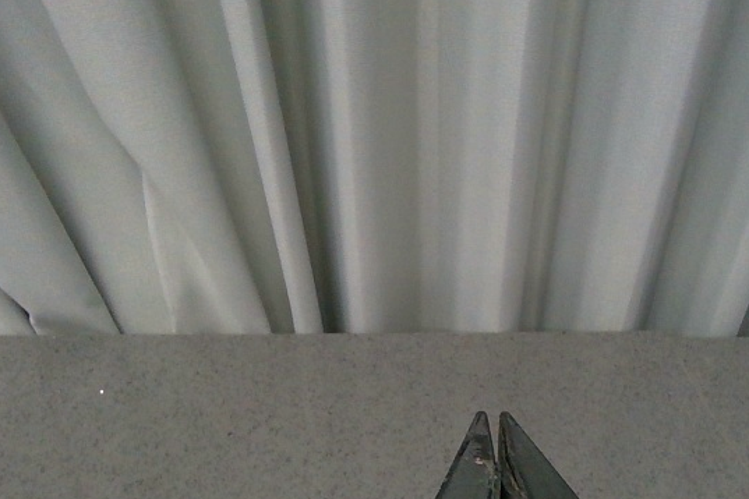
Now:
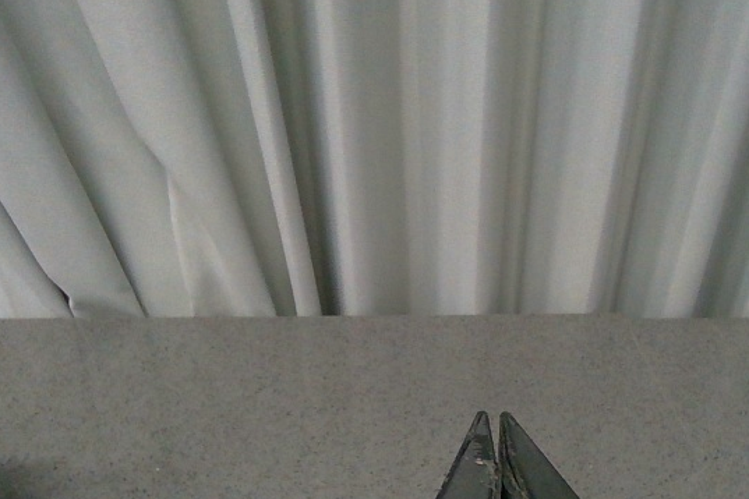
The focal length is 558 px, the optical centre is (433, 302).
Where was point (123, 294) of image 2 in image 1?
[93, 308]
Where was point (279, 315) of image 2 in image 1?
[275, 332]
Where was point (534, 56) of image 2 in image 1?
[576, 36]
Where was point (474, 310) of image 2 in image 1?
[497, 326]
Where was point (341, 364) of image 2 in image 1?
[348, 395]
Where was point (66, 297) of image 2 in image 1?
[25, 312]
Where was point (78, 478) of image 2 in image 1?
out of view
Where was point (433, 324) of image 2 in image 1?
[451, 344]
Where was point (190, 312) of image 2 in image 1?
[171, 329]
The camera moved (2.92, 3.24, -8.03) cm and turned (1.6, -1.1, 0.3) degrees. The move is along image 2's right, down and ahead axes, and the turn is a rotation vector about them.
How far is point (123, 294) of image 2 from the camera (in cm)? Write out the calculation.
Same point in image 1: (93, 308)
Lens distortion: small
Without the rotation = (93, 308) rotated by (-1.6, 1.1, -0.3) degrees = (107, 325)
Parallax in y = 325 - 294 = 31 px
Pixels from centre = 325 - 302 = 23 px
Depth = (focal length * move down - pixels from centre * move ahead) / parallax = (558 * 3.24 - 23 * (-8.03)) / 31 = (1807.92 - (-184.69)) / 31 = 1992.61 / 31 = 64.3 cm
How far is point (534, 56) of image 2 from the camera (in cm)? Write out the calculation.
Same point in image 1: (576, 36)
Lens distortion: small
Without the rotation = (576, 36) rotated by (-1.6, 1.1, -0.3) degrees = (584, 53)
Parallax in x = 584 - 534 = 50 px
Pixels from centre = 584 - 433 = 151 px
Depth = (focal length * move right - pixels from centre * move ahead) / parallax = (558 * 2.92 - 151 * (-8.03)) / 50 = (1629.36 - (-1212.53)) / 50 = 2841.89 / 50 = 56.8 cm
